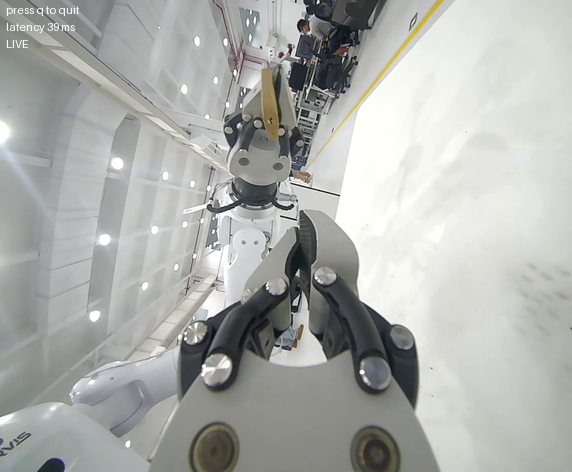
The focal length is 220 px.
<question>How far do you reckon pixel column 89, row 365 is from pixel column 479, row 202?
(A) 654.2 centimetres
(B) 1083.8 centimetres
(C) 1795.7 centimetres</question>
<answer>(A)</answer>
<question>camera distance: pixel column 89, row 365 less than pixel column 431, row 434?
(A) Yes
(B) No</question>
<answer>(B)</answer>
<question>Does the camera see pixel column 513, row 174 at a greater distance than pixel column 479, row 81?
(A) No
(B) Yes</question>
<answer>(A)</answer>
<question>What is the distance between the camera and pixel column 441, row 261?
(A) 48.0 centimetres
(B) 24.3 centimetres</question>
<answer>(B)</answer>
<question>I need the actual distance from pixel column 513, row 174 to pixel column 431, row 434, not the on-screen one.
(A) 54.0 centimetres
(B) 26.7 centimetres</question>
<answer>(B)</answer>
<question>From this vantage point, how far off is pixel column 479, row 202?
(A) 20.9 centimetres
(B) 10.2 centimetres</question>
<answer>(A)</answer>
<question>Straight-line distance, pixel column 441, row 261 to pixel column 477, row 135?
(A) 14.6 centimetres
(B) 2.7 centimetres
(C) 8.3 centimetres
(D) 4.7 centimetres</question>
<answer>(A)</answer>
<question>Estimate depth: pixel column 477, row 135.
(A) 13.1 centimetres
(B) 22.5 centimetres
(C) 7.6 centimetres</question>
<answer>(B)</answer>
